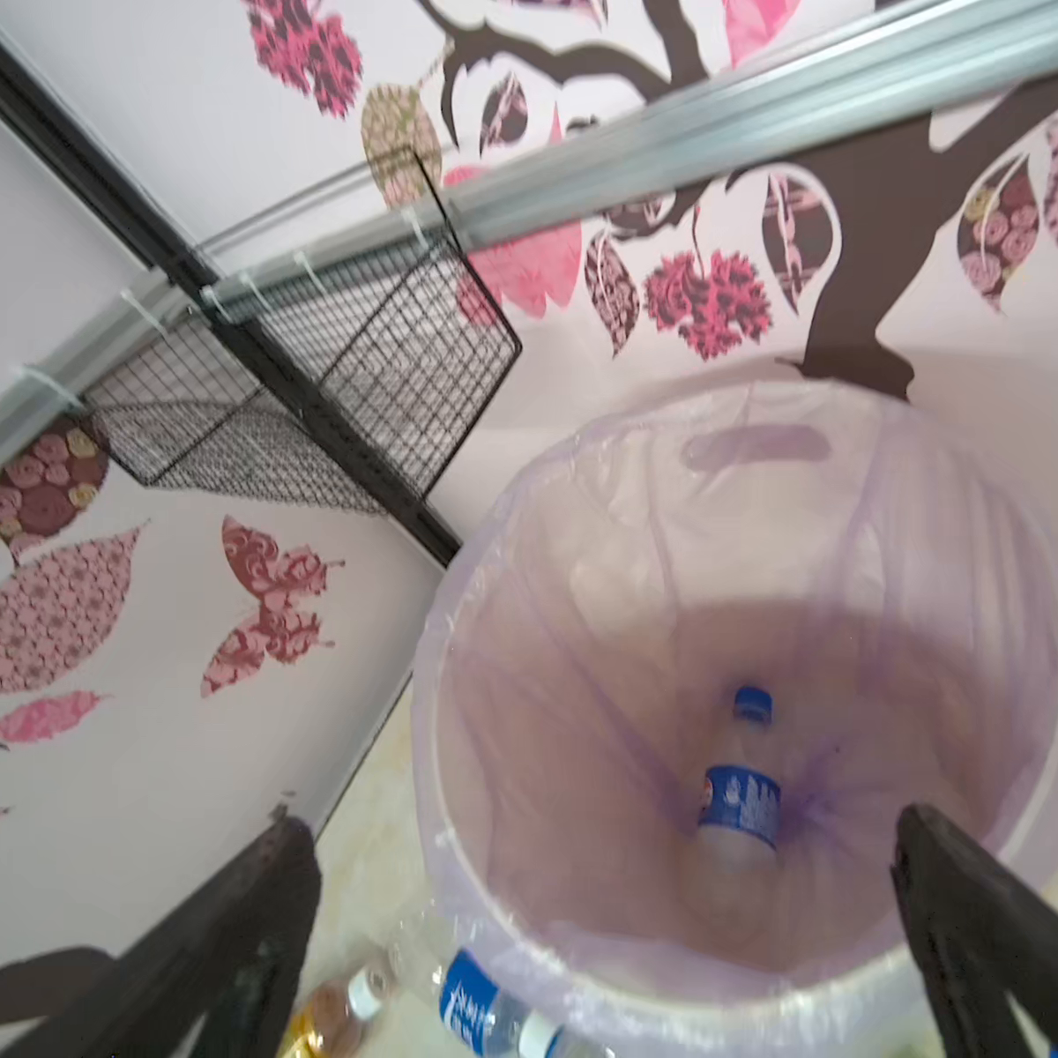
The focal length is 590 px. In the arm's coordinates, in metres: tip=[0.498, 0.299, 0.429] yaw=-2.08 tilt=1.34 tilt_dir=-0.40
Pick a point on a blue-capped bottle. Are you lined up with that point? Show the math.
Blue-capped bottle: at (730, 857)
Spot straight below the gripper: (767, 997)
Offset right in the picture ≈ -0.061 m
Offset up in the picture ≈ 0.121 m
Picture right, in the arm's axes = (cos(yaw), sin(yaw)) = (cos(-2.08), sin(-2.08)) = (-0.487, -0.873)
Picture up, in the arm's axes = (-sin(yaw), cos(yaw)) = (0.873, -0.487)
Move = offset right · picture right + offset up · picture up = -0.061 · (-0.487, -0.873) + 0.121 · (0.873, -0.487) = (0.135, -0.006) m
New position = tip + move = (0.498, 0.299) + (0.135, -0.006) = (0.633, 0.293) m
Distance to move = √(0.135² + (-0.006)²) = 0.135 m
Lined up (within 0.02 m)? 0.135 ≥ 0.02, so no
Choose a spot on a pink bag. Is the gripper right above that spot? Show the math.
Pink bag: at (765, 534)
Spot straight below the gripper: (767, 997)
Offset right in the picture ≈ 0.030 m
Offset up in the picture ≈ 0.240 m
Picture right, in the arm's axes = (cos(yaw), sin(yaw)) = (cos(-2.08), sin(-2.08)) = (-0.487, -0.873)
Picture up, in the arm's axes = (-sin(yaw), cos(yaw)) = (0.873, -0.487)
Move = offset right · picture right + offset up · picture up = 0.030 · (-0.487, -0.873) + 0.240 · (0.873, -0.487) = (0.195, -0.143) m
New position = tip + move = (0.498, 0.299) + (0.195, -0.143) = (0.693, 0.156) m
Distance to move = √(0.195² + (-0.143)²) = 0.242 m
Lined up (within 0.02 m)? 0.242 ≥ 0.02, so no
